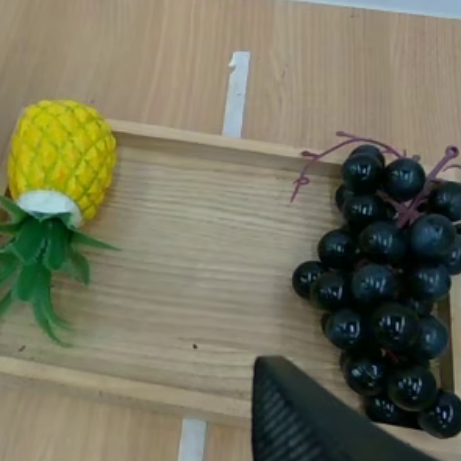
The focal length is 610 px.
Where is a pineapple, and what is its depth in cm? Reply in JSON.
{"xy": [63, 150], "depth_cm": 30.9}
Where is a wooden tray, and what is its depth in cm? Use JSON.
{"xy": [174, 318], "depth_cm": 32.6}
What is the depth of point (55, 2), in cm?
45.2
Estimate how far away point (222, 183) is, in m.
0.36
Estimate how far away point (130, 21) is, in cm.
44.3
